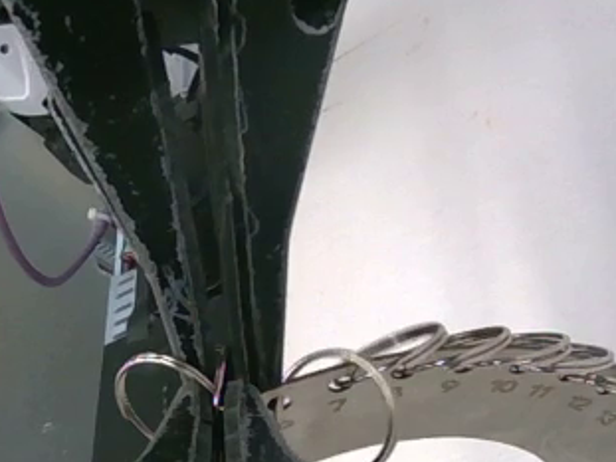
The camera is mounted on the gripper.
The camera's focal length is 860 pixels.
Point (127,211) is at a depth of 13.2 centimetres.
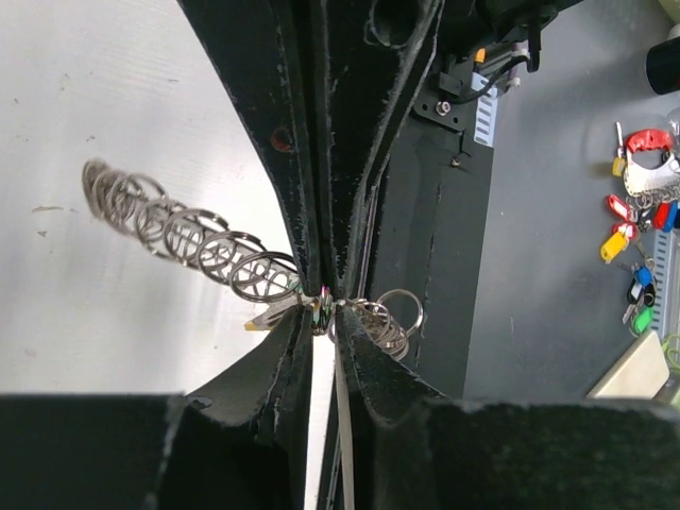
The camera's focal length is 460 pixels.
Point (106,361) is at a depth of 31.2 centimetres.
